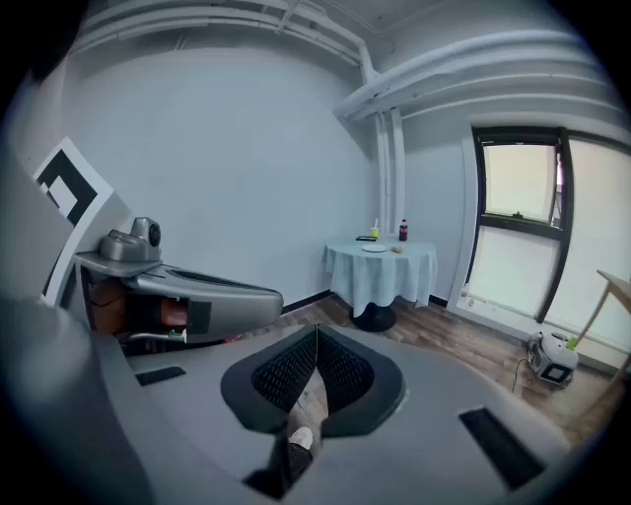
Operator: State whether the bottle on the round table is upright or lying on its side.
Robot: upright
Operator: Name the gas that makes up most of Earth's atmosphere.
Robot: nitrogen
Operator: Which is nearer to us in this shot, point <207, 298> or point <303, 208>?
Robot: Point <207, 298>.
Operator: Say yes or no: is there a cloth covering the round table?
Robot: yes
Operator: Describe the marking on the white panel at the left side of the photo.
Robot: black and white square marker
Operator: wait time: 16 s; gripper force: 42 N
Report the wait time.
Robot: 16 s
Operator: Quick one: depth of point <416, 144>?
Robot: 43.0 in.
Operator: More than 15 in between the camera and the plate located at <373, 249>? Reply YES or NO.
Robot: YES.
